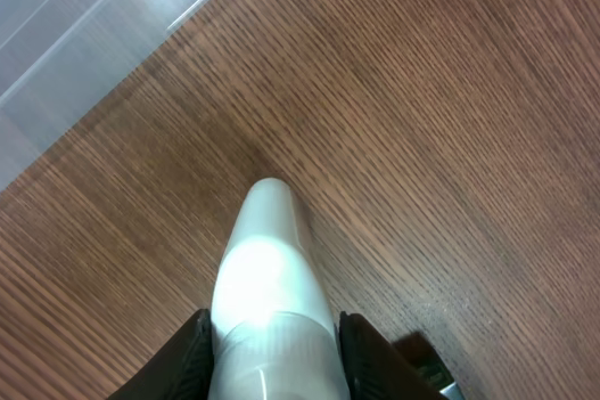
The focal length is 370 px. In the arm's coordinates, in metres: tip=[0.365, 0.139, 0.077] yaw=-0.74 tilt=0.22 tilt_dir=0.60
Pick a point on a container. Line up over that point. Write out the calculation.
Container: pixel (33, 50)
Spot straight below the gripper: (286, 329)
Gap right in the picture ≈ -0.110 m
Gap up in the picture ≈ 0.081 m
Picture right, in the arm's axes = (cos(yaw), sin(yaw)) = (cos(-0.74), sin(-0.74)) = (0.738, -0.674)
Picture up, in the arm's axes = (-sin(yaw), cos(yaw)) = (0.674, 0.738)
Move = gap right * picture right + gap up * picture up = -0.110 * (0.738, -0.674) + 0.081 * (0.674, 0.738) = (-0.027, 0.134) m
Goal = tip + move = (0.365, 0.139) + (-0.027, 0.134) = (0.338, 0.273) m
Length of the move = sqrt((-0.027)^2 + 0.134^2) = 0.137 m
Lined up already (within 0.02 m)? 0.137 >= 0.02, so no
